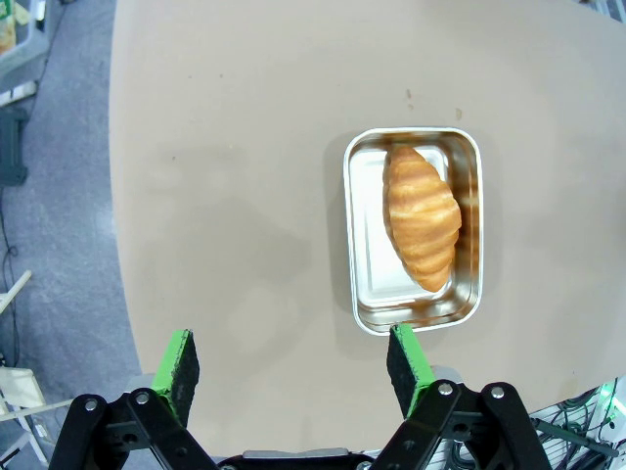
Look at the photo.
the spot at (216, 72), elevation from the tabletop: 0 cm
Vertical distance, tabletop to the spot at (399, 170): 3 cm
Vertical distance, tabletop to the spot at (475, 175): 3 cm
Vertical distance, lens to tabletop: 35 cm
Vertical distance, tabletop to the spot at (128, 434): 27 cm
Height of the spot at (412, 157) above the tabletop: 3 cm
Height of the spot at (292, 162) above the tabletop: 0 cm
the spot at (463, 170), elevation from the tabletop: 2 cm
